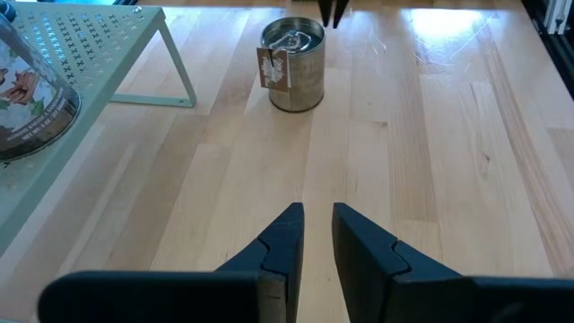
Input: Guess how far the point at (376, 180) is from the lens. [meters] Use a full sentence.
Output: In this image, the depth of the point at (376, 180) is roughly 0.325m.
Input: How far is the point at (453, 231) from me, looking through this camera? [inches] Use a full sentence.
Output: In this image, the depth of the point at (453, 231) is roughly 11.3in.
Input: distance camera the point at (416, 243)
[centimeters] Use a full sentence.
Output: The camera is separated from the point at (416, 243) by 28.3cm.
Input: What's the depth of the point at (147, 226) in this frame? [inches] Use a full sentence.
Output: The depth of the point at (147, 226) is 12.3in.
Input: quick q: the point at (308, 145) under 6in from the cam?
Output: no
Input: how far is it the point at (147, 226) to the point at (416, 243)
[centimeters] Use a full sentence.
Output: Between the point at (147, 226) and the point at (416, 243), the distance is 27.9cm.
